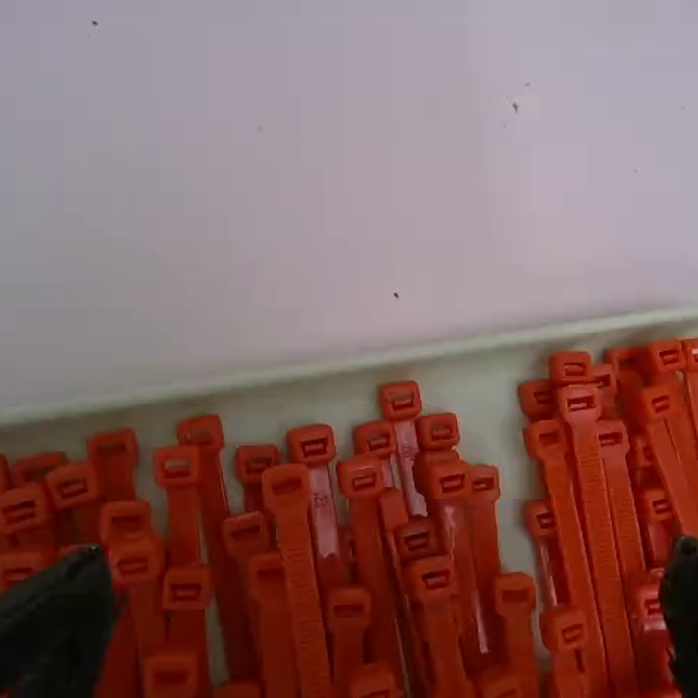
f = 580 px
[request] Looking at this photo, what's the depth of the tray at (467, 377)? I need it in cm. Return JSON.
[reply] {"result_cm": 14.3}
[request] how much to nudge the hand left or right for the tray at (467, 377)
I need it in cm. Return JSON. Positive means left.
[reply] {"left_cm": -2.0}
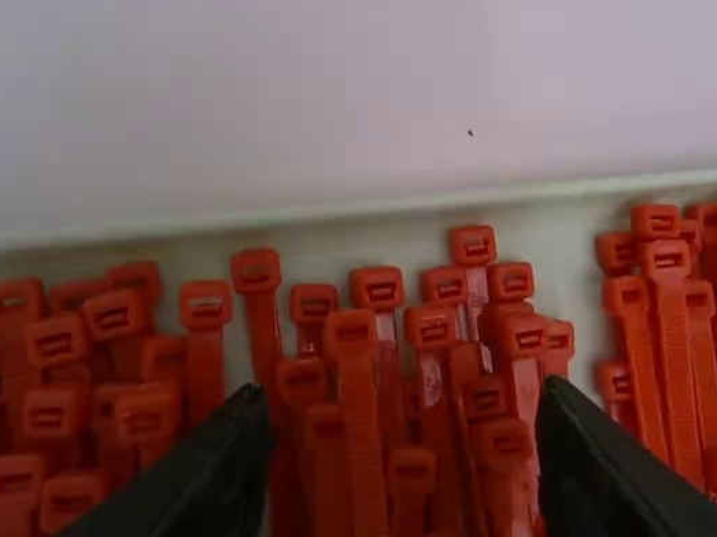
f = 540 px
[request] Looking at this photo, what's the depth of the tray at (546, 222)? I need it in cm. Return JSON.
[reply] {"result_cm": 12.2}
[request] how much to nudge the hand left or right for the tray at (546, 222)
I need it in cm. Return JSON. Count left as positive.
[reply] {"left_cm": -3.3}
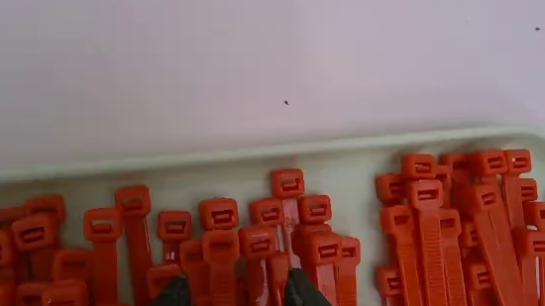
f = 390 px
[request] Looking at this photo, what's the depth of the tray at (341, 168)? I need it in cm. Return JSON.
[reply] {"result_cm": 12.4}
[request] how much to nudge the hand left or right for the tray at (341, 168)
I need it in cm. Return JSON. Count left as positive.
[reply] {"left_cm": -3.3}
